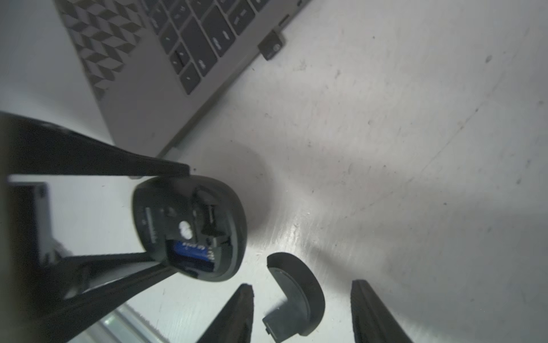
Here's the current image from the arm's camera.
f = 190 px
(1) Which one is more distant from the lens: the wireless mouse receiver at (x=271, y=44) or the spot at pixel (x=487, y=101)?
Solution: the wireless mouse receiver at (x=271, y=44)
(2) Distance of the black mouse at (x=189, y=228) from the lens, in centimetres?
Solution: approx. 12.7 centimetres
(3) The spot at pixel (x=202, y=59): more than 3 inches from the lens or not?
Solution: yep
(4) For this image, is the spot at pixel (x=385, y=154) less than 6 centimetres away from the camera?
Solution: nope
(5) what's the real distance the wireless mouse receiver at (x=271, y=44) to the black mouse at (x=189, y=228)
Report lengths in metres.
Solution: approx. 0.126 metres
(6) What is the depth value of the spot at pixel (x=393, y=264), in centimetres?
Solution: approx. 11.0 centimetres
